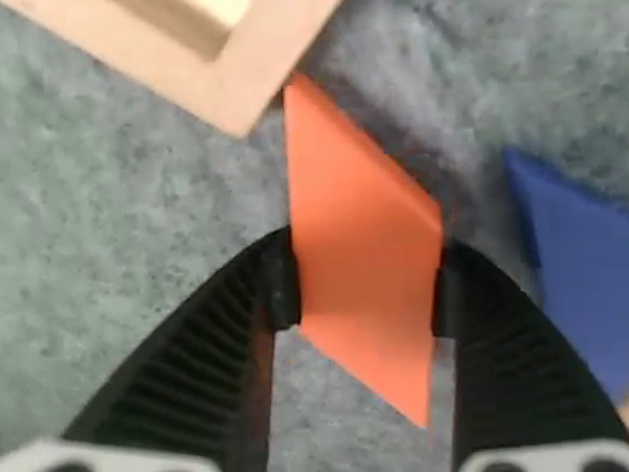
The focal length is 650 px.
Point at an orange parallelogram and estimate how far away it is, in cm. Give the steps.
Position in the image: (355, 211)
Edges: (294, 254), (442, 246)
Apparent size = sqrt((442 - 294)^2 + (254 - 246)^2) = 148 px
Physical size: about 2.6 cm
Distance from the camera = focal length * physical size / apparent size = 650 * 2.6 / 148 = 11.4 cm
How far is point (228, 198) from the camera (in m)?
0.118
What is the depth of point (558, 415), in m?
0.083
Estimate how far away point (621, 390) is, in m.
0.125
